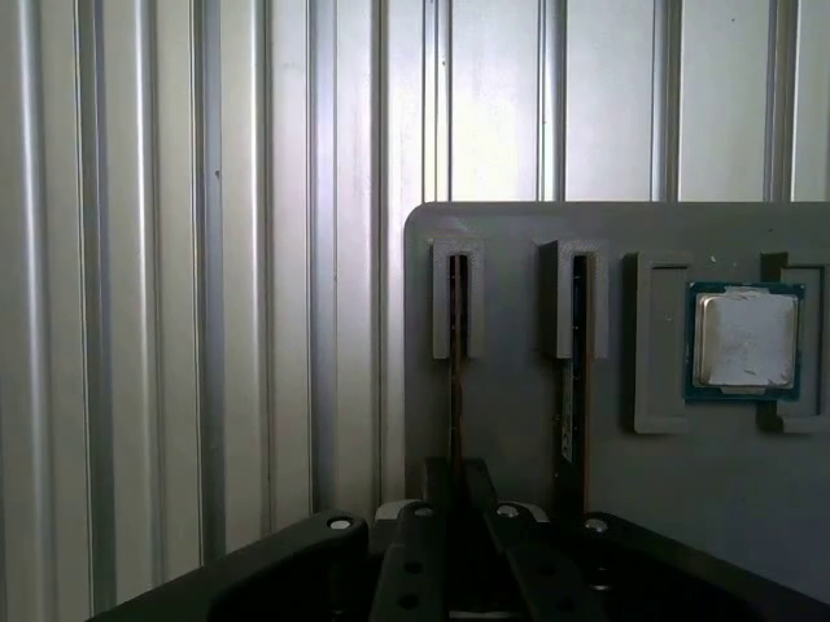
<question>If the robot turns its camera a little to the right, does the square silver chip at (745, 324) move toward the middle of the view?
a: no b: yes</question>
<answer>b</answer>
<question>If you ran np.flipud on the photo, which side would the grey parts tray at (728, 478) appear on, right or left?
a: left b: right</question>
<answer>b</answer>
